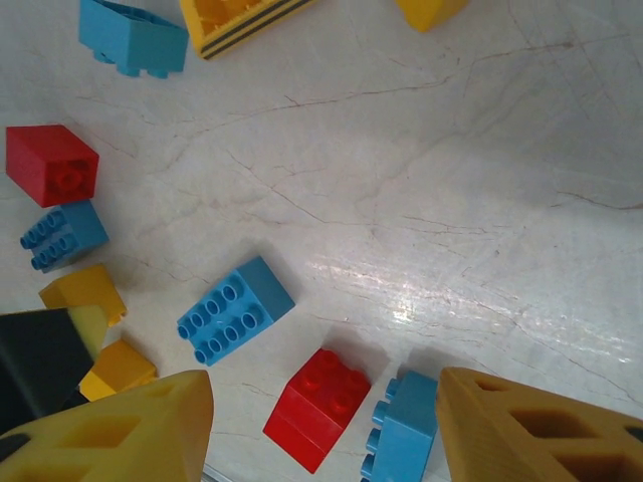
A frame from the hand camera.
spatial distance the surface at (601, 156) to the surface at (596, 327) ... 5.9 cm
straight-line distance the surface at (123, 113) to the surface at (456, 133) ... 18.0 cm
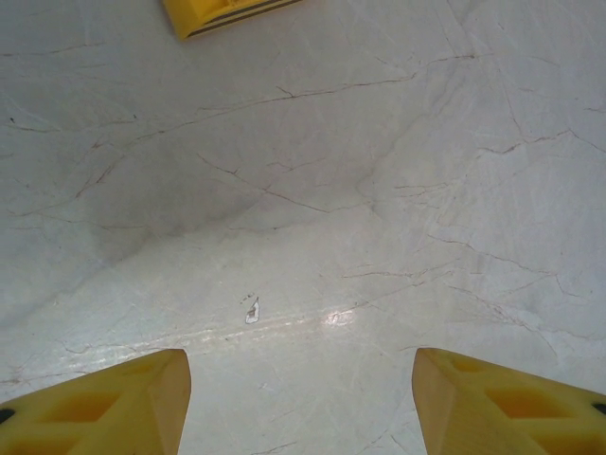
spatial distance the surface at (179, 396) to the surface at (28, 162) ... 9.5 cm
straight-line distance the surface at (550, 365) to the surface at (332, 425) ... 15.8 cm
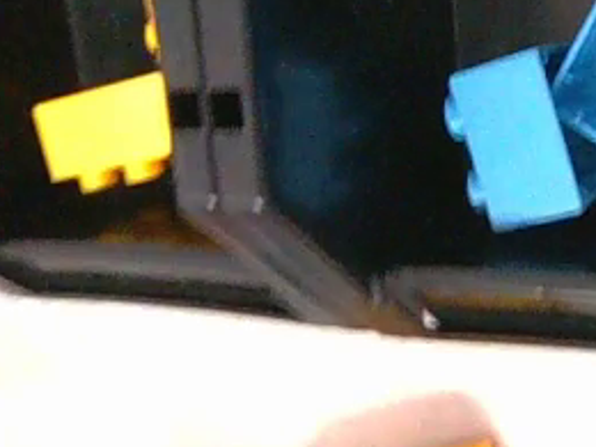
spatial distance the surface at (159, 3) to the surface at (448, 338) ... 8.6 cm
straight-line distance the surface at (14, 292) to the surface at (5, 406) ... 9.3 cm
